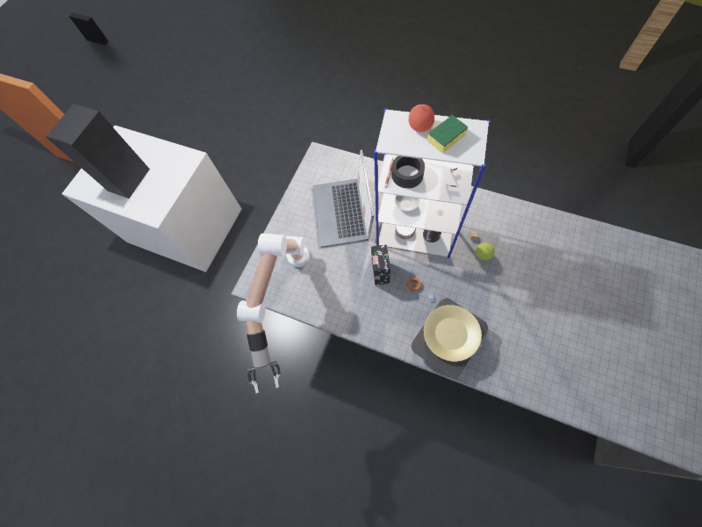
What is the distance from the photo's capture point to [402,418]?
2012 millimetres

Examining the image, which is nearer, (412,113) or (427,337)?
(412,113)

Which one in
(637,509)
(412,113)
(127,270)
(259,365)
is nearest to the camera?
(412,113)

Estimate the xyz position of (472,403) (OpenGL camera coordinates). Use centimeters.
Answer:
(62.7, -72.2, -201.6)

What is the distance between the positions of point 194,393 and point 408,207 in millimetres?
1569

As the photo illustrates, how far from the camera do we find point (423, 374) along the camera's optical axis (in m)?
2.09

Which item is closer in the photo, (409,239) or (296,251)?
(296,251)

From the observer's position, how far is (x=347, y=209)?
168.8 cm

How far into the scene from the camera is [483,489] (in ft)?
6.11

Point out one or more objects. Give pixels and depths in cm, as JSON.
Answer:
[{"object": "bowl", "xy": [406, 203], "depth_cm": 145.5}, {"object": "box", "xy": [381, 264], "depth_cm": 142.0}, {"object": "plate", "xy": [452, 333], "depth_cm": 138.7}]

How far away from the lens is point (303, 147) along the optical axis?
2.75 m

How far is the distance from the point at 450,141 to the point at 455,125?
54 millimetres

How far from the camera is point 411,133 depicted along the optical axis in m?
1.09

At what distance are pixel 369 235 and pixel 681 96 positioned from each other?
1889mm

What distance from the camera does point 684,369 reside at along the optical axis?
135.3cm

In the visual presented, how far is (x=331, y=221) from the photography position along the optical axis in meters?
1.67

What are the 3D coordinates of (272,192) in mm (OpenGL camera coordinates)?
(-526, 474, -2618)

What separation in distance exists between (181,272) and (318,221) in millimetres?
1212
